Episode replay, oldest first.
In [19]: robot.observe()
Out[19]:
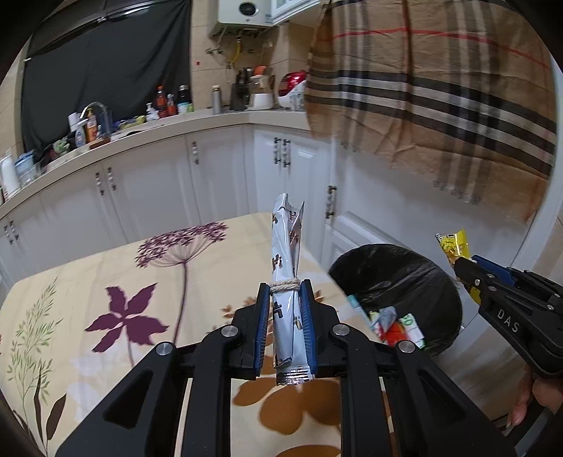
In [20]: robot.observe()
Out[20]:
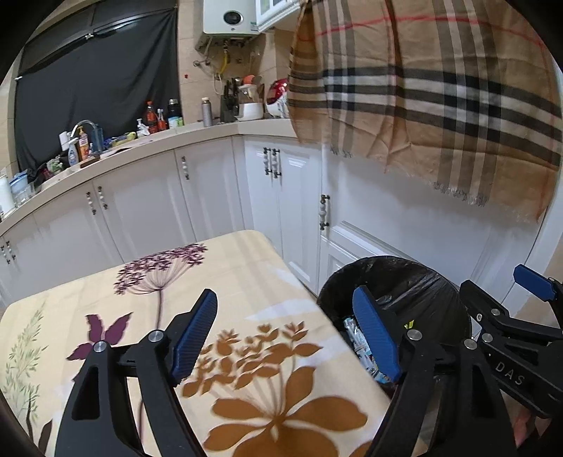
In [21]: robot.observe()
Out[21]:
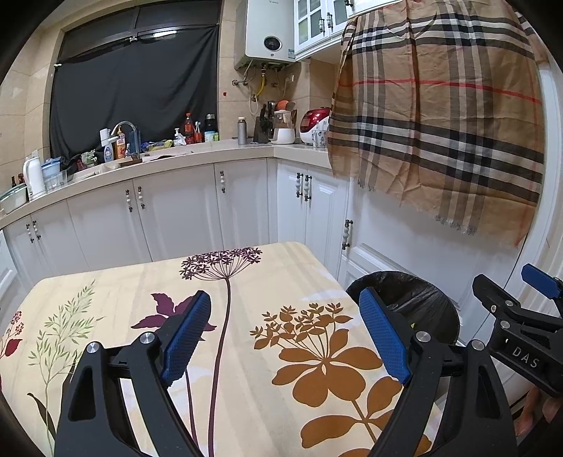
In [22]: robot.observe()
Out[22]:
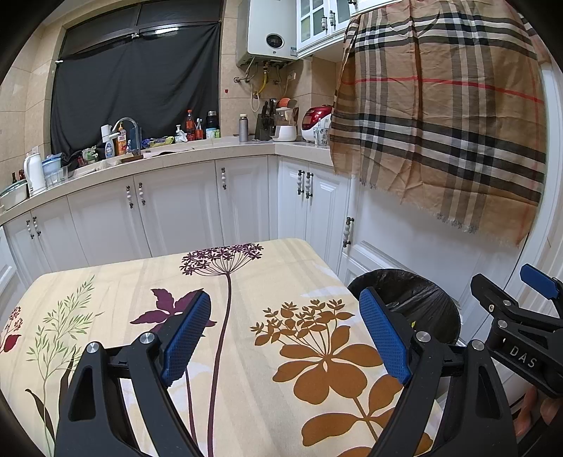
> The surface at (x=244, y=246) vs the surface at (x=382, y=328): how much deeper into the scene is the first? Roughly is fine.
14 in
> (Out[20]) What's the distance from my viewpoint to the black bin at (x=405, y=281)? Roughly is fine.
15 in
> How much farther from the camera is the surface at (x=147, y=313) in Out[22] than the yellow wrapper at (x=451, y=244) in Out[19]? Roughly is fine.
4 in
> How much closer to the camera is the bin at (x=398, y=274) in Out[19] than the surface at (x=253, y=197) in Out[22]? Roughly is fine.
30 in
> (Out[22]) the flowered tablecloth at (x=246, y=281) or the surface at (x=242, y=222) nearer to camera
the flowered tablecloth at (x=246, y=281)
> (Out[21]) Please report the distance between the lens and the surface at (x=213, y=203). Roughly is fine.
44 in
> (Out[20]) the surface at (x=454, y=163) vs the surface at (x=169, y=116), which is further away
the surface at (x=169, y=116)
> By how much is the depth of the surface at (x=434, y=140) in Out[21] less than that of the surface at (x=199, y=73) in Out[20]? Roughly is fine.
30 in
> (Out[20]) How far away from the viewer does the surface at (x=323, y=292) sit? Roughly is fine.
13 in
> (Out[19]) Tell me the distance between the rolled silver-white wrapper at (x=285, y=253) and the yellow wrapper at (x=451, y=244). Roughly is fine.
7 in
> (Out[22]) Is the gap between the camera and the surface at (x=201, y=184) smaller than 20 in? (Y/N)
N
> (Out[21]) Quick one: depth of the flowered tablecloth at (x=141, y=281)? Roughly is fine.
14 in
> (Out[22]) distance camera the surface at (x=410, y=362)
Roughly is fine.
2 in
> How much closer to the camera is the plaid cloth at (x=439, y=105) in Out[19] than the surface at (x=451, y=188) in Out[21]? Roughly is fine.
4 in
